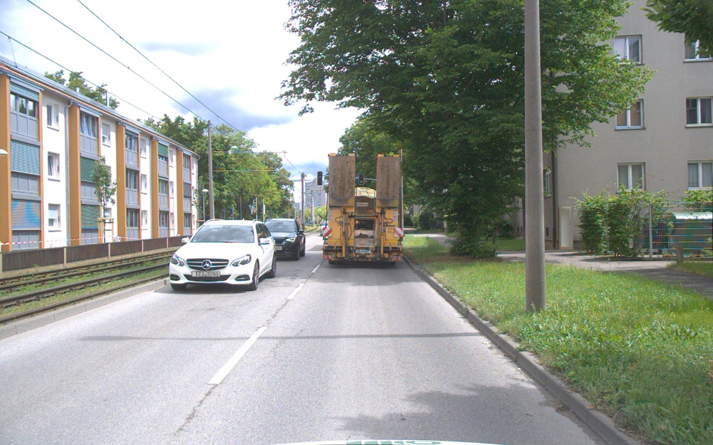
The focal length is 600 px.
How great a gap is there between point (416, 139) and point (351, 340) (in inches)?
585

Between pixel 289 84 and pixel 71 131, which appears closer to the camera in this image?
pixel 289 84

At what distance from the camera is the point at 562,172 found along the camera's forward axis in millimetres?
25832

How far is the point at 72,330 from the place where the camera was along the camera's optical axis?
8.43m

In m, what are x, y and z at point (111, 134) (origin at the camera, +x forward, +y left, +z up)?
(40.27, 16.87, 5.44)

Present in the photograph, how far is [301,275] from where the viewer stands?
668 inches

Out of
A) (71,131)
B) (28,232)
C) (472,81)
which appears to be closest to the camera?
(472,81)

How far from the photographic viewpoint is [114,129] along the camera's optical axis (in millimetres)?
40805

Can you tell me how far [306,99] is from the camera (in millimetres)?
24508

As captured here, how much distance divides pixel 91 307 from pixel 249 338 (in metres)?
3.77

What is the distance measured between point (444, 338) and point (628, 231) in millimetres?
13779

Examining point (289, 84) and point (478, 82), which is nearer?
point (478, 82)

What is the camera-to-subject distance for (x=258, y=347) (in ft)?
23.7

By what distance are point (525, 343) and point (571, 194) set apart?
20.5 m

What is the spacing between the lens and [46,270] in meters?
20.9

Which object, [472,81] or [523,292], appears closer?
[523,292]

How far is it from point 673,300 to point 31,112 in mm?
30483

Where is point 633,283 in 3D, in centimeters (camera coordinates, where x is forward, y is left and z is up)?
(1015, -460, -104)

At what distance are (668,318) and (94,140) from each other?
3635cm

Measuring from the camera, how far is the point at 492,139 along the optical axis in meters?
19.1

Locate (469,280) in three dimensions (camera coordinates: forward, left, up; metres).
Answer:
(12.26, -2.20, -1.20)

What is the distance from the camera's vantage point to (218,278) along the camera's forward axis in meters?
12.5

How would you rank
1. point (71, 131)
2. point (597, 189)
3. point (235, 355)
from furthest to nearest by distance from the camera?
point (71, 131) → point (597, 189) → point (235, 355)
